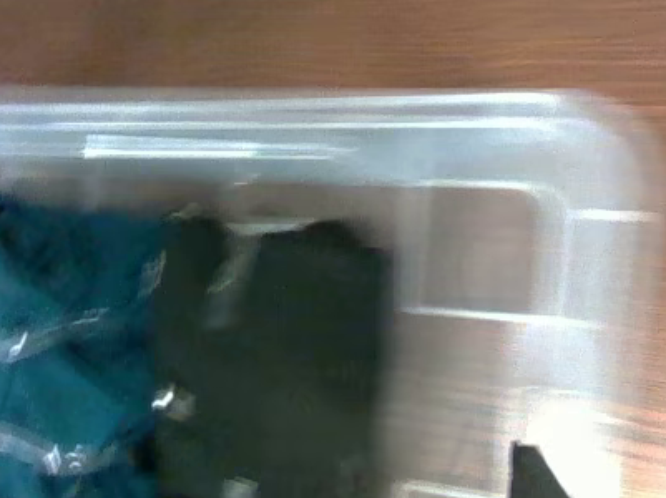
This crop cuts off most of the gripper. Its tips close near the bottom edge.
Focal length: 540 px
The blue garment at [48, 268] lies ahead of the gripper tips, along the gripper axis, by 17.9 cm.
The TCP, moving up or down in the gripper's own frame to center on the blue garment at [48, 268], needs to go 3.4 cm down.
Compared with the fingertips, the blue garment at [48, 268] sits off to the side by 18.8 cm to the left.
